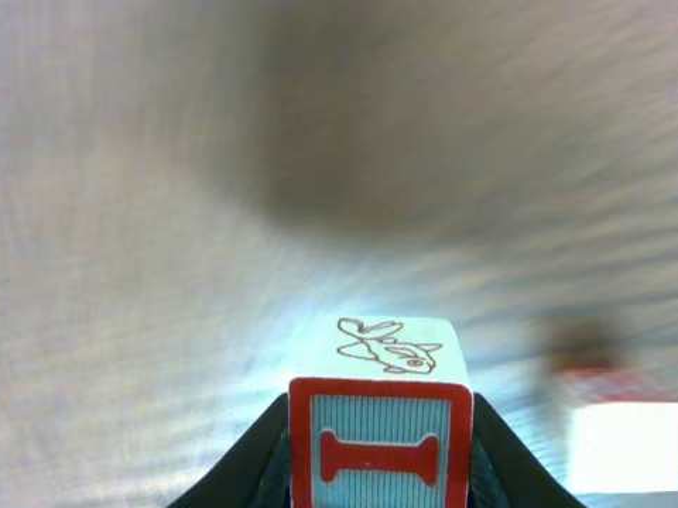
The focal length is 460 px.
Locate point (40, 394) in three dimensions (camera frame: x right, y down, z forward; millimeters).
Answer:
(-116, 55, 186)

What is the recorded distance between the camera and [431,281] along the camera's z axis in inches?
6.67

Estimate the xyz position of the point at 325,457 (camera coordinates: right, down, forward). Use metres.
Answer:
(-0.002, 0.033, 0.075)

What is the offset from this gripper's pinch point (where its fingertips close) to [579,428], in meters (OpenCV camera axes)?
(0.072, 0.023, 0.048)

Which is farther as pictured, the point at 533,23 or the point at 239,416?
the point at 239,416

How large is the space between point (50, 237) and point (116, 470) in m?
0.094

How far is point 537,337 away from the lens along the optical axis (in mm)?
169

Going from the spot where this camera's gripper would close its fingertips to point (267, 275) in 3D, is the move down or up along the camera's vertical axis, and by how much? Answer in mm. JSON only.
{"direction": "up", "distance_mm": 26}

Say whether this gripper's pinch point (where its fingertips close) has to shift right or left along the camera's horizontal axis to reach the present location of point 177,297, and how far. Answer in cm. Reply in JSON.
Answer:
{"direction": "left", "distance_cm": 6.7}

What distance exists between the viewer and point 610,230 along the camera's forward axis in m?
0.162

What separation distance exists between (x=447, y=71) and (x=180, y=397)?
15.8 centimetres

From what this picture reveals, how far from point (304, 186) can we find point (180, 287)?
60 mm

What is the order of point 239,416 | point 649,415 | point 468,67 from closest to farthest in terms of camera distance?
point 649,415 → point 468,67 → point 239,416

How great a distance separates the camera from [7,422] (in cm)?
18.8

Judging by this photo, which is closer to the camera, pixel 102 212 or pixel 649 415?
pixel 649 415

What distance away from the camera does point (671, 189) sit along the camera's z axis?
15.9 centimetres

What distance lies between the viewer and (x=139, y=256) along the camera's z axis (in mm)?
177

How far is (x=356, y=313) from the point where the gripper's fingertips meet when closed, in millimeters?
79

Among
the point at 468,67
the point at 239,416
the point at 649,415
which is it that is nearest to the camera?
the point at 649,415

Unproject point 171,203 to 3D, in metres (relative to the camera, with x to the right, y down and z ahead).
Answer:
(-0.061, -0.019, 0.174)

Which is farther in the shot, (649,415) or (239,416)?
(239,416)

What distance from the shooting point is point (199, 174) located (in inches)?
6.78

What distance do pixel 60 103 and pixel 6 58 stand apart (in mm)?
24

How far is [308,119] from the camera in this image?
167 millimetres

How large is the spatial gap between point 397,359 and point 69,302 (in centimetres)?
15.0

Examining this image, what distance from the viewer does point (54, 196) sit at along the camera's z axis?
177 mm

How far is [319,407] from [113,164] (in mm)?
140
